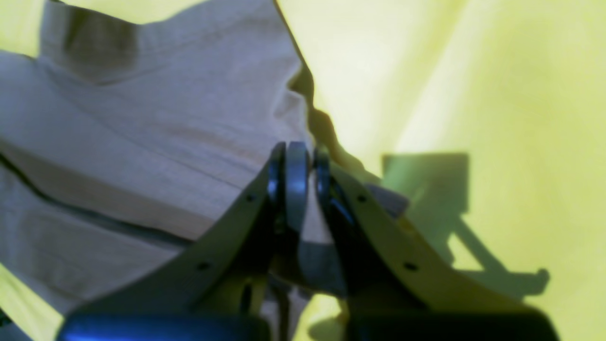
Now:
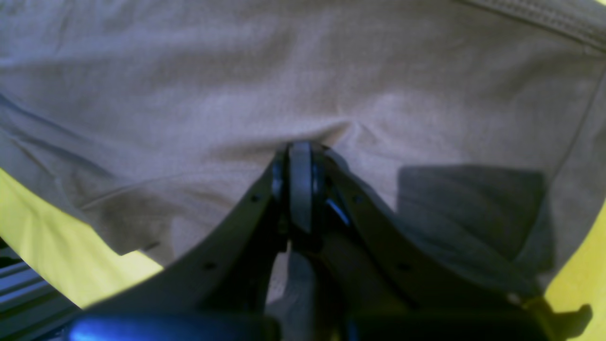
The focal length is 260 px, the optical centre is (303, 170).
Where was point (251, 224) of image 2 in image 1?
on the gripper
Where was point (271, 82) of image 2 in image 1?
[136, 209]
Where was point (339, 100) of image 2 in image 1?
[182, 228]
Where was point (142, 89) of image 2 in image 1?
[37, 200]
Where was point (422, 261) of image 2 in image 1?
on the gripper
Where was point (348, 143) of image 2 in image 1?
hidden
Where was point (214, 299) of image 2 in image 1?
on the gripper
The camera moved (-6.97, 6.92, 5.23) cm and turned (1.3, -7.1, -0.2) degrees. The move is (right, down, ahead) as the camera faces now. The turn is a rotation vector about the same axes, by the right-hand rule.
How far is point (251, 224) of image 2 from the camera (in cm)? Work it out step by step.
In image 1: it moves with the camera, so can't triangulate
Estimated depth ≈ 7.3 cm
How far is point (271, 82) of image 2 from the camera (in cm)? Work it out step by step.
In image 1: (136, 209)
Lens distortion: small
Corrected for the turn = (136, 209) rotated by (-1.3, 7.1, 0.2) degrees = (178, 212)
Shift in y = 212 - 82 = 130 px
Pixels from centre = 212 - 170 = 42 px
Depth = (focal length · move down - pixels from centre · move ahead) / shift = (260 · 6.92 - 42 · 5.23) / 130 = (1799.2 - 219.66) / 130 = 1579.54 / 130 = 12.2 cm
